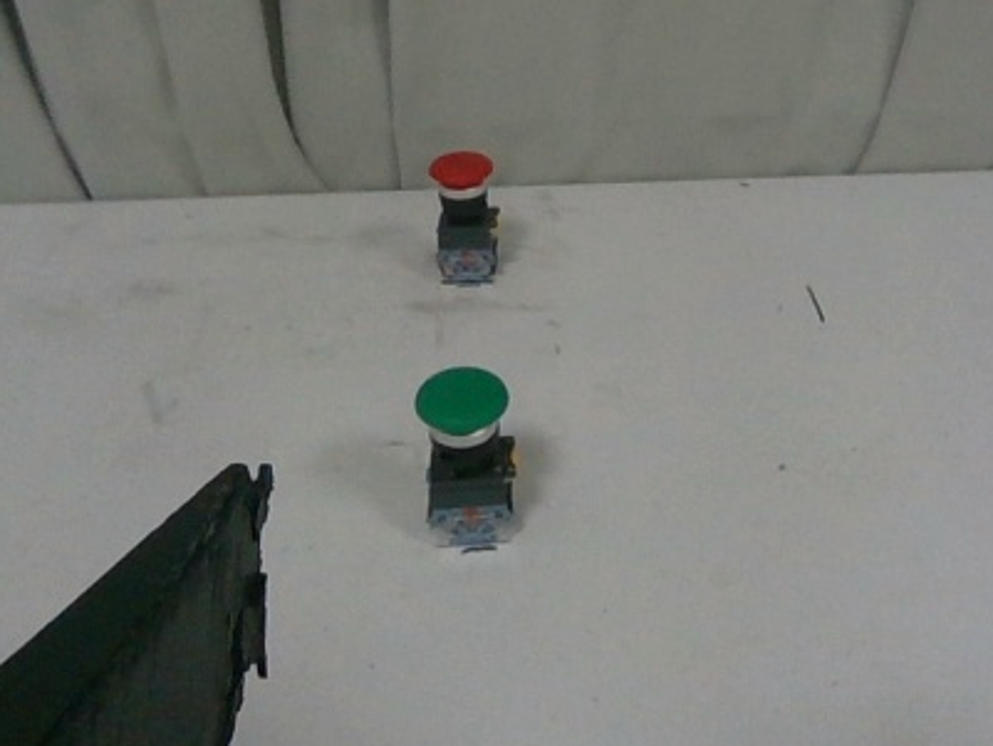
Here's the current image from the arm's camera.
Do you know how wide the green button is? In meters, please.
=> Around 0.037m
